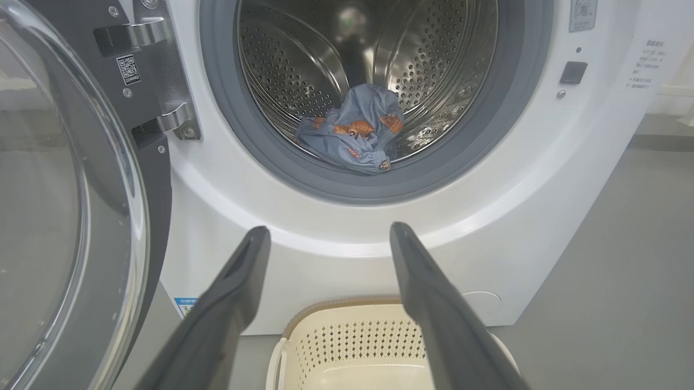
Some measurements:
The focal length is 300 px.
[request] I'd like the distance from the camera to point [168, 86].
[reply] about 10.6 inches
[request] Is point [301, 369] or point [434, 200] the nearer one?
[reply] point [434, 200]
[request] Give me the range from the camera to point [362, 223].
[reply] about 15.7 inches
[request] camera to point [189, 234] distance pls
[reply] about 14.3 inches
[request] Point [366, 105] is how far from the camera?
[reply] about 16.7 inches
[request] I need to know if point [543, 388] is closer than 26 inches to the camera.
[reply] yes
